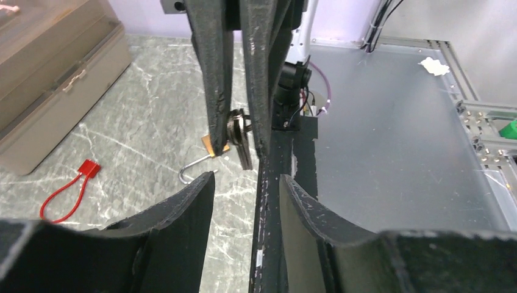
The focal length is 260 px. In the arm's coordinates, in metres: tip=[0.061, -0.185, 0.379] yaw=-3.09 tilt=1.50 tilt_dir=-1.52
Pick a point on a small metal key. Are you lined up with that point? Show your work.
Small metal key: pixel (238, 129)
Going straight down, the gripper lands at: (247, 179)
Error right in the picture ≈ -0.003 m
Error up in the picture ≈ -0.004 m
Picture right, in the arm's axes = (cos(yaw), sin(yaw)) = (cos(-3.09), sin(-3.09)) = (-0.999, -0.052)
Picture up, in the arm's axes = (-sin(yaw), cos(yaw)) = (0.052, -0.999)
Move = error right × picture right + error up × picture up = -0.003 × (-0.999, -0.052) + (-0.004) × (0.052, -0.999) = (0.003, 0.004) m
New position = tip + move = (0.061, -0.185) + (0.003, 0.004) = (0.064, -0.181) m
Length of the move = √(0.003² + 0.004²) = 0.005 m
Lined up (within 0.02 m)? 0.005 < 0.02, so yes
